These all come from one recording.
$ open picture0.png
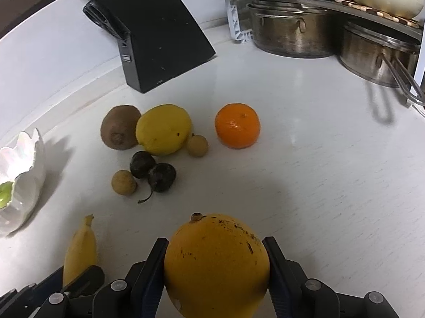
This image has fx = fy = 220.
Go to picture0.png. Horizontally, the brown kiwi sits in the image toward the left.
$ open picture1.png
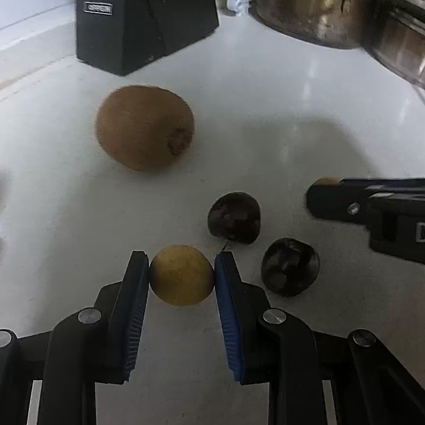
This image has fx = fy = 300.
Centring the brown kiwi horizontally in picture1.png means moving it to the right.
